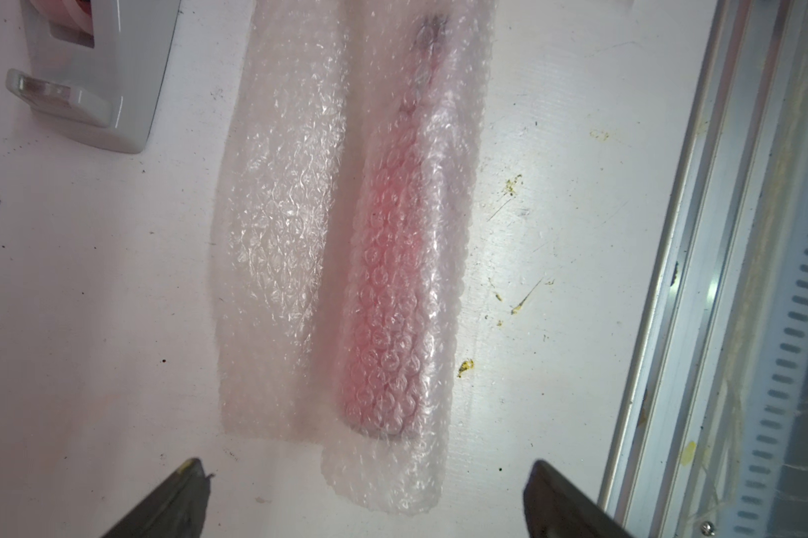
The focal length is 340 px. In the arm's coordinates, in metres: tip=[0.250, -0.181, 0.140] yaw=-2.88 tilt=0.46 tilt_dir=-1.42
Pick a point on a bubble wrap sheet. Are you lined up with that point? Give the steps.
Bubble wrap sheet: pixel (391, 365)
Where the gripper would land: (352, 392)
Error right in the picture: about 0.018 m
Error up in the picture: about 0.014 m
Picture right, in the arm's axes = (cos(yaw), sin(yaw)) = (cos(-2.88), sin(-2.88)) = (-0.966, -0.259)
Picture up, in the arm's axes = (-sin(yaw), cos(yaw)) = (0.259, -0.966)
Move = error right * picture right + error up * picture up = 0.018 * (-0.966, -0.259) + 0.014 * (0.259, -0.966) = (-0.014, -0.018) m
Goal = tip + move = (0.250, -0.181) + (-0.014, -0.018) = (0.236, -0.199) m
Distance to move = sqrt((-0.014)^2 + (-0.018)^2) = 0.023 m
Lined up (within 0.02 m)? 0.023 >= 0.02, so no
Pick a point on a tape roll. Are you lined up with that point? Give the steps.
Tape roll: pixel (74, 15)
Where the gripper would land: (352, 392)
Error right in the picture: about -0.141 m
Error up in the picture: about 0.180 m
Picture right, in the arm's axes = (cos(yaw), sin(yaw)) = (cos(-2.88), sin(-2.88)) = (-0.966, -0.259)
Picture up, in the arm's axes = (-sin(yaw), cos(yaw)) = (0.259, -0.966)
Move = error right * picture right + error up * picture up = -0.141 * (-0.966, -0.259) + 0.180 * (0.259, -0.966) = (0.183, -0.137) m
Goal = tip + move = (0.250, -0.181) + (0.183, -0.137) = (0.433, -0.318) m
Distance to move = sqrt(0.183^2 + (-0.137)^2) = 0.229 m
Lined up (within 0.02 m)? 0.229 >= 0.02, so no
